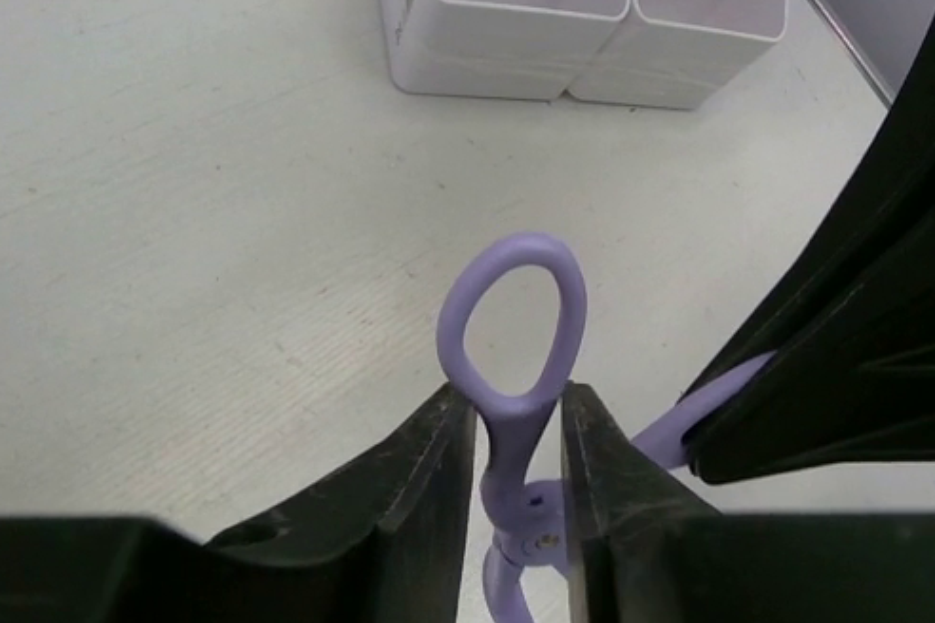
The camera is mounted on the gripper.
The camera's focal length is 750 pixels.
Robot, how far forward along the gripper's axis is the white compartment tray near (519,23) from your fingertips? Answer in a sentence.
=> To be level with the white compartment tray near (519,23), the gripper must still advance 0.219 metres.
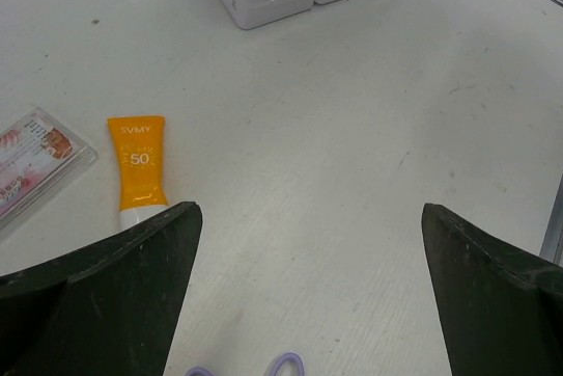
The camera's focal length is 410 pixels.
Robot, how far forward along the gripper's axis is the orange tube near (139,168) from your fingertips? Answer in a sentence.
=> To be level with the orange tube near (139,168), the gripper must still advance 0.118 metres.
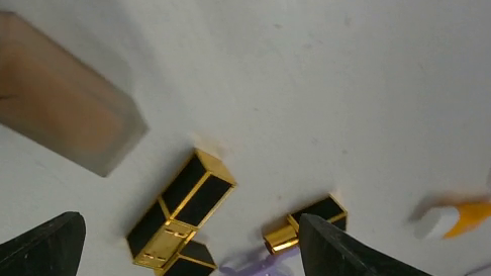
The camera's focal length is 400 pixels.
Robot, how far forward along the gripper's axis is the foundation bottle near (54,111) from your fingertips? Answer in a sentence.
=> To be level with the foundation bottle near (54,111), the gripper must still advance 0.034 metres.
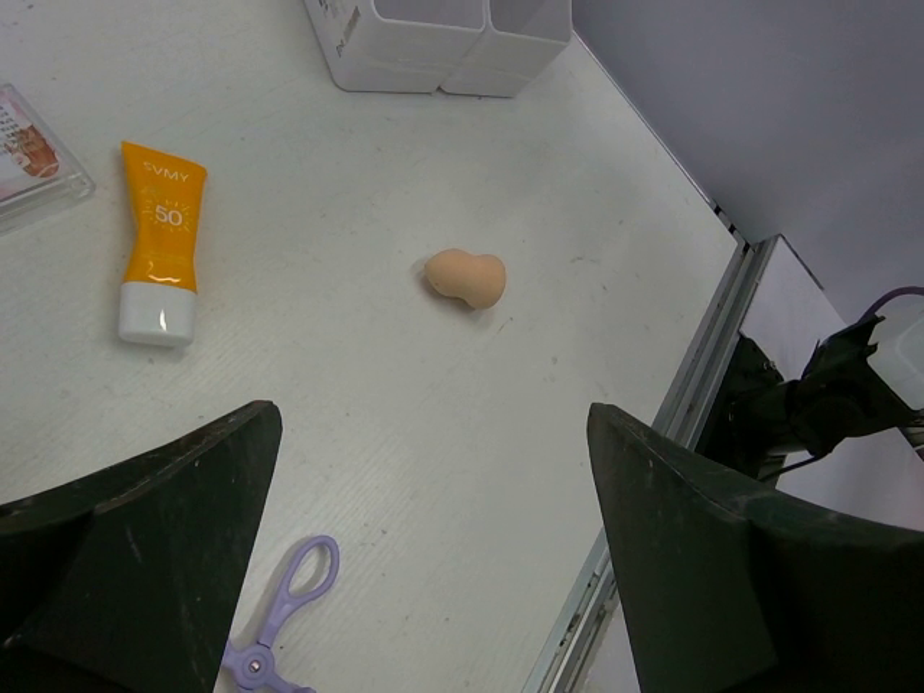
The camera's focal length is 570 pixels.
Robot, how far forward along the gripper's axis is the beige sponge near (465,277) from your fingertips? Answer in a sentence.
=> To be level with the beige sponge near (465,277), the gripper must still advance 0.200 metres.
